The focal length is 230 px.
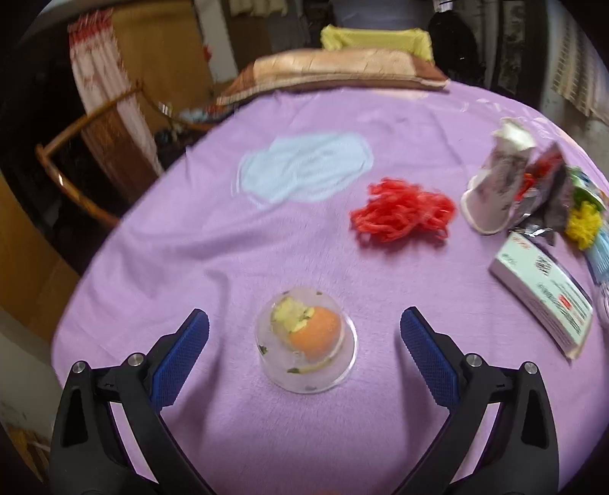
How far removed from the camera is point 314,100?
0.41 meters

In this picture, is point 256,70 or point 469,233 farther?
point 256,70

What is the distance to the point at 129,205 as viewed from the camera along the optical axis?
2.303ft

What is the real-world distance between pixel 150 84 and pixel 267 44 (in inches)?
43.96

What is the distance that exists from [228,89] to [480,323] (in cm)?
64.5

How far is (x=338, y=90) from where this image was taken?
45.7cm

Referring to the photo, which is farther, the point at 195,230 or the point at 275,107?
the point at 275,107

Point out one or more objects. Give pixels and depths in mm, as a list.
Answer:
- tipped paper cup [499,182]: 122 mm
- purple cloth [190,236]: 187 mm

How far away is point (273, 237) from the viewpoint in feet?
0.58

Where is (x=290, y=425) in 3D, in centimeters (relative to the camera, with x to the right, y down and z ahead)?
(-0.7, 9.0, 9.1)

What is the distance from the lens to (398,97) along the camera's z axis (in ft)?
1.30

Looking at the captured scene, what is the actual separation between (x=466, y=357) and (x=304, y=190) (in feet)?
0.60

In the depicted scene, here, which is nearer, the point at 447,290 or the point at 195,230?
the point at 447,290

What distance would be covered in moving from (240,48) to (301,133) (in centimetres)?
229.0

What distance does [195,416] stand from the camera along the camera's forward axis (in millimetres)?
93

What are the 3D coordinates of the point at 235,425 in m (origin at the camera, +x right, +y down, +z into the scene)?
(-0.036, 0.093, 0.090)

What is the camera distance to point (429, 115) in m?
0.32

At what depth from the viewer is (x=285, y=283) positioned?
0.15m
